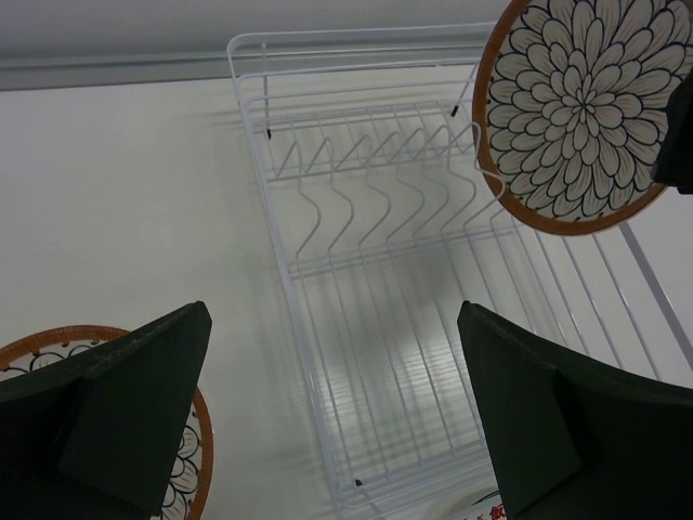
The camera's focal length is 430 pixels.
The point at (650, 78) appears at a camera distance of 290 mm.
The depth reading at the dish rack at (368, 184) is 461 mm.
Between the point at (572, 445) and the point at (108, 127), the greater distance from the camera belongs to the point at (108, 127).
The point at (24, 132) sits 412 mm from the camera.
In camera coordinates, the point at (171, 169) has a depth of 427 mm.
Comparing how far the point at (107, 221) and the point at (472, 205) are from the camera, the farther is the point at (472, 205).
